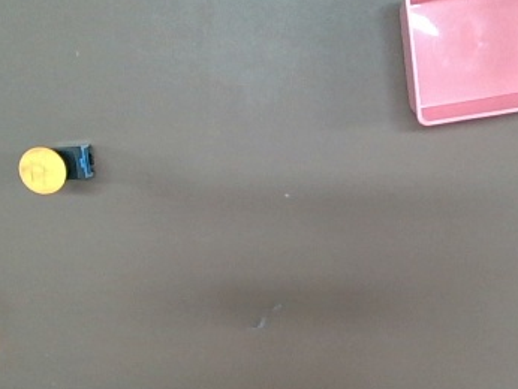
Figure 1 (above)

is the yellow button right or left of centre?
left
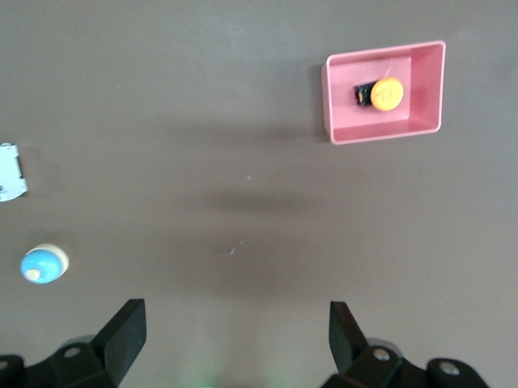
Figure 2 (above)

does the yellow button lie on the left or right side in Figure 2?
right
